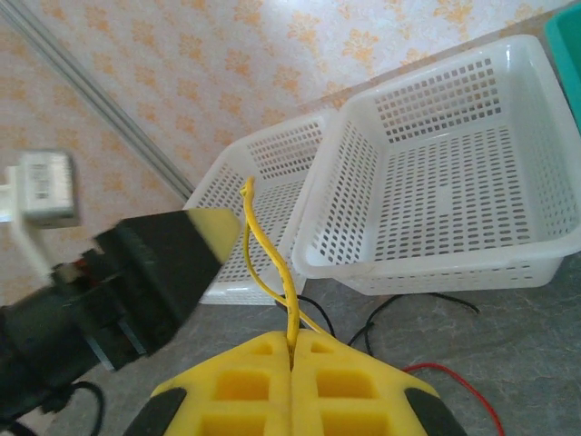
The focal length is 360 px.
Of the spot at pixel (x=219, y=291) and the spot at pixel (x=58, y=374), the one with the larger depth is the spot at pixel (x=219, y=291).
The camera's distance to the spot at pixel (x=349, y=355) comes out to 8 cm.
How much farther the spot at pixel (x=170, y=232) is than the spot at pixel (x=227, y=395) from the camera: 11 cm.
